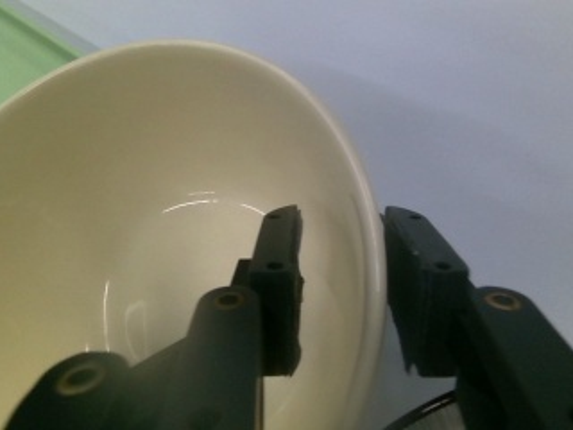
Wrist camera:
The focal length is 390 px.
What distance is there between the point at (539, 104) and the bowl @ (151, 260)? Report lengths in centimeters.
A straight line from the point at (539, 104) to the bowl @ (151, 260) would be 14.6 centimeters long.
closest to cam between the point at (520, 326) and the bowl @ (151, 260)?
Of the point at (520, 326) and the bowl @ (151, 260), nearest the camera position is the point at (520, 326).
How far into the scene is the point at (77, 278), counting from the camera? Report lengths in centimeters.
Measured from the camera, the point at (77, 278) is 12.0 centimeters away.
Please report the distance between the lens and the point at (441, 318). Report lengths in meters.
The point at (441, 318) appears at a camera distance of 0.070 meters.
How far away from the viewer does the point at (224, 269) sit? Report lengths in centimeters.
The depth of the point at (224, 269) is 13.3 centimeters.
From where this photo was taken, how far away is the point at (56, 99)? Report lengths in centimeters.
From the viewpoint of this photo, the point at (56, 99) is 9.6 centimeters away.
